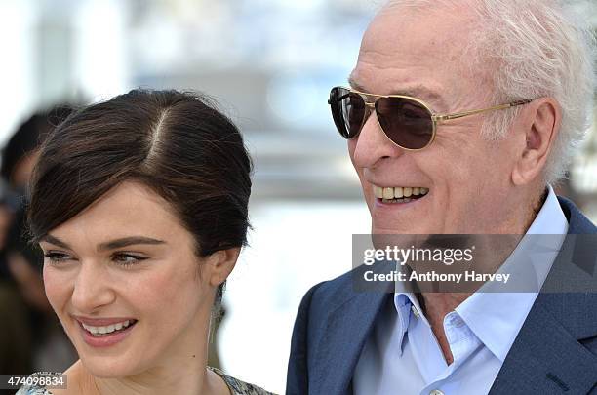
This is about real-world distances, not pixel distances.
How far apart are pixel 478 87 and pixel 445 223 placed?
358 mm

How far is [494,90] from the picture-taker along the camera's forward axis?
5242 millimetres

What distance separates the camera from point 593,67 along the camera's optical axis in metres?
5.71

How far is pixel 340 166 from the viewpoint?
16797 millimetres

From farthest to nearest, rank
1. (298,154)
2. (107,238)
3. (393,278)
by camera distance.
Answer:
(298,154), (393,278), (107,238)

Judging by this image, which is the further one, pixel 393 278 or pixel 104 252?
pixel 393 278

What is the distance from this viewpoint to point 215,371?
18.8 ft

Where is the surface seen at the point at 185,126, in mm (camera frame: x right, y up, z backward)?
(-279, 176, -5125)

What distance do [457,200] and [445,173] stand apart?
9 centimetres

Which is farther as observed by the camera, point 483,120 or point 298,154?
point 298,154

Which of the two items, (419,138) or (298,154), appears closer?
(419,138)

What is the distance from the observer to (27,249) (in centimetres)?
823

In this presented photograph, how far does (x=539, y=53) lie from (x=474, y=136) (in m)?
0.27

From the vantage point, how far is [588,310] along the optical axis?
16.5 feet

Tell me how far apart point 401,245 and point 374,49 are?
51 centimetres

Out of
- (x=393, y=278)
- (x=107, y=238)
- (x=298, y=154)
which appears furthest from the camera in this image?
(x=298, y=154)

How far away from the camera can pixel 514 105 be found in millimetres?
5250

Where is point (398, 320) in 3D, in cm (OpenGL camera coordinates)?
(28, -34, -575)

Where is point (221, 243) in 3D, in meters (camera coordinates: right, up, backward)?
(-0.19, -0.11, -5.15)

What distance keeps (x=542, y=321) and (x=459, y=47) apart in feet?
2.34

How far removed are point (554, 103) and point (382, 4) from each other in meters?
0.58

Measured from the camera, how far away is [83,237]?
15.4ft

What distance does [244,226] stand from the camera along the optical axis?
17.5 feet
